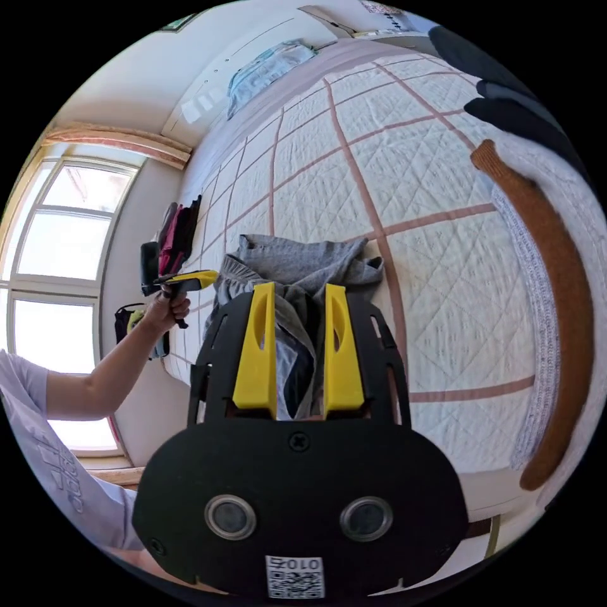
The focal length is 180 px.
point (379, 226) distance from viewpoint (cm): 20.9
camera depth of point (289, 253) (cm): 29.4
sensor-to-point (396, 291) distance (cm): 19.3
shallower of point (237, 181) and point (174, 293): point (174, 293)
